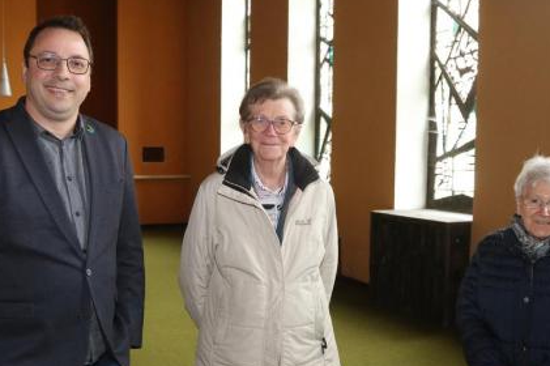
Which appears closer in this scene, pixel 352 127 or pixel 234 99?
pixel 352 127

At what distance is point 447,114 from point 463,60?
1.67 feet

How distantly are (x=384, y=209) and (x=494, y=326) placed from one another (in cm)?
431

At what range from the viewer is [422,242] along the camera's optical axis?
17.2ft

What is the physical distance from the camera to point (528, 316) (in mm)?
1808

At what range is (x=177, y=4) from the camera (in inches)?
447

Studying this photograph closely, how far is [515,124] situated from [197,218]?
10.9 ft

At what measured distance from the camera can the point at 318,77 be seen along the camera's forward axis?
26.8 feet

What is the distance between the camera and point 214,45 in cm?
1031

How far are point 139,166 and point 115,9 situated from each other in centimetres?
273

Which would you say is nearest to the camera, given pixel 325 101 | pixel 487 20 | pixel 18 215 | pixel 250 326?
pixel 18 215

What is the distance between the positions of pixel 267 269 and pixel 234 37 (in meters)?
8.65

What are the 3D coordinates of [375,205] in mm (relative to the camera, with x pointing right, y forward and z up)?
(972, 6352, -221)

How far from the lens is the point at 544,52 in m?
4.39

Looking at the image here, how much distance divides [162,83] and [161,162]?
1.34 meters

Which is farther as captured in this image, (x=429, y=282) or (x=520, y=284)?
(x=429, y=282)

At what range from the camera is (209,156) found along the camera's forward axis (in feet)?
34.8

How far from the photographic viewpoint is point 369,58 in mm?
6404

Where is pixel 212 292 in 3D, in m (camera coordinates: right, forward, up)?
(-0.19, 1.98, -0.33)

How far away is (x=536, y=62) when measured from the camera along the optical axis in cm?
445

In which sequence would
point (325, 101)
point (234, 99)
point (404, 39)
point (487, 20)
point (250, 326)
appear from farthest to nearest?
point (234, 99)
point (325, 101)
point (404, 39)
point (487, 20)
point (250, 326)

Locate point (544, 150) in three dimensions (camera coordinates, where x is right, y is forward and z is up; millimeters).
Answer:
(1821, 4397, 217)
